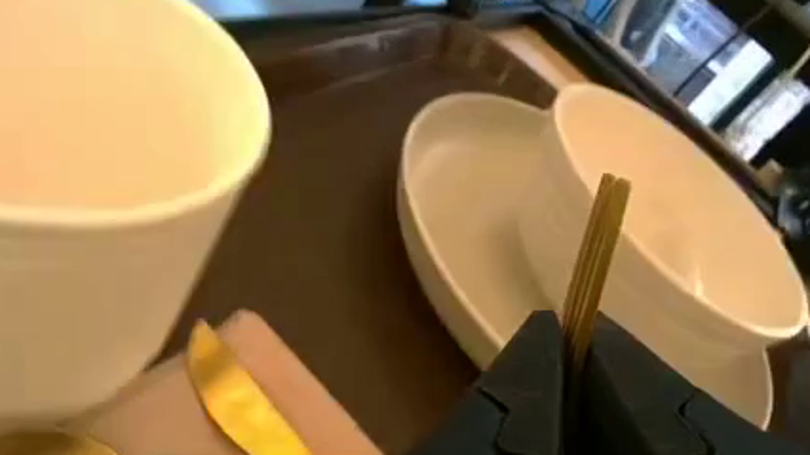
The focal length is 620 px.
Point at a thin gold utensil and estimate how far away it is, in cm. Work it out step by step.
Location: (238, 406)
Endpoints: (216, 422), (259, 388)
Apparent size = sqrt((259 - 216)^2 + (422 - 388)^2) = 55 px
Physical size: about 1.5 cm
Distance = focal length * physical size / apparent size = 620 * 1.5 / 55 = 16.9 cm
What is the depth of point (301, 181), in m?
0.267
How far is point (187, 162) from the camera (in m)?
0.141
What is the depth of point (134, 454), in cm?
15.2
